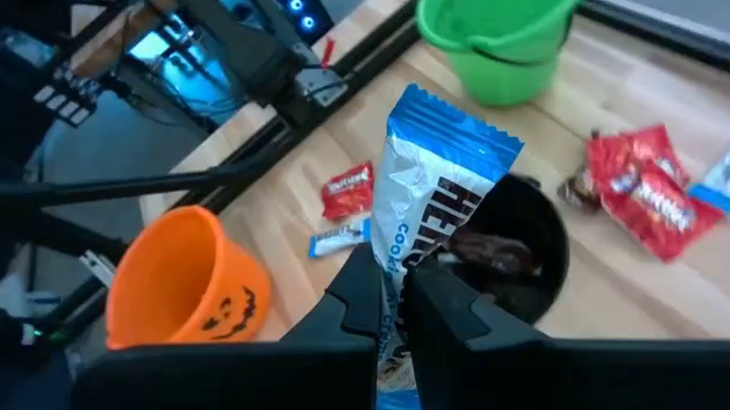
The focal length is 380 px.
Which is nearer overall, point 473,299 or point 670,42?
point 473,299

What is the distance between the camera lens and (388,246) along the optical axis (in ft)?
0.290

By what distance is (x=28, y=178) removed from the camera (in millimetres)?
2962

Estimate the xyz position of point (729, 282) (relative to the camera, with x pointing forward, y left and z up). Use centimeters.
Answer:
(30.9, -30.1, -6.4)

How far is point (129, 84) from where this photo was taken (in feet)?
4.872

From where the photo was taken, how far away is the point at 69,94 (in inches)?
55.28

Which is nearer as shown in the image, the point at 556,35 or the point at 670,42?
the point at 556,35

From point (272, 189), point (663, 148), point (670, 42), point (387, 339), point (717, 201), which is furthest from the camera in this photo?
point (272, 189)

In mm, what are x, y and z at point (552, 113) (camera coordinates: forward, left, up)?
(445, -223, 109)

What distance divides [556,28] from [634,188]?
16.6 centimetres

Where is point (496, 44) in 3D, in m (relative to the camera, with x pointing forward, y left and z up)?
(0.348, -0.122, 0.149)

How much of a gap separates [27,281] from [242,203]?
2594 millimetres

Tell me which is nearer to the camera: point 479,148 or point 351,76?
point 479,148

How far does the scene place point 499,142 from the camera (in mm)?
89

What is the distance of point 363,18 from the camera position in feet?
2.255

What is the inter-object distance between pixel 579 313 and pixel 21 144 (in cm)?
392.8

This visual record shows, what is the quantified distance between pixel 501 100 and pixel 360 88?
0.237 meters

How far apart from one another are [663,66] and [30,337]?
0.984 metres

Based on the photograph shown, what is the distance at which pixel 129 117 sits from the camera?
8.663 ft

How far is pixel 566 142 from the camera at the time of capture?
1.382 feet

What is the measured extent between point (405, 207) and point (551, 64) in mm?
409

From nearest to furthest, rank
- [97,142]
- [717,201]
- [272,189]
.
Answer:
[717,201] < [272,189] < [97,142]

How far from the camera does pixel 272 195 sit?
58.8cm
